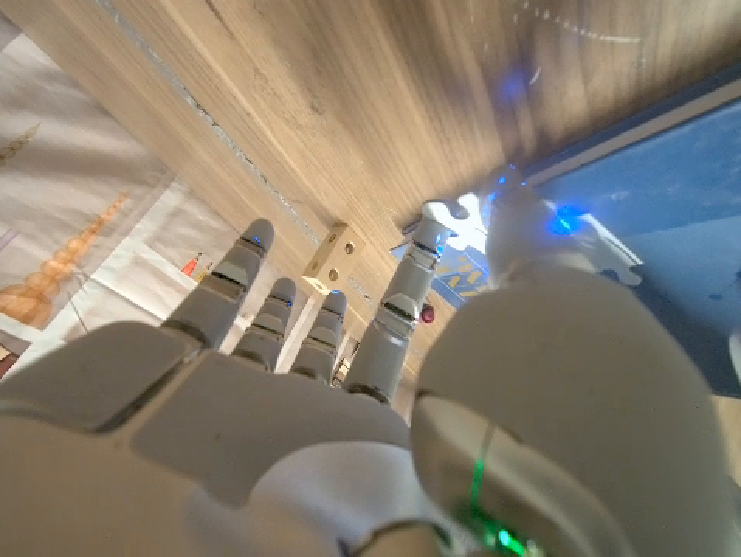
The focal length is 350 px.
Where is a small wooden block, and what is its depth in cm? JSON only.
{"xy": [338, 253], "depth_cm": 33.0}
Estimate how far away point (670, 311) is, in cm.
15.8
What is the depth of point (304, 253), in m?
0.497
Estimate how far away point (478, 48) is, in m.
0.133
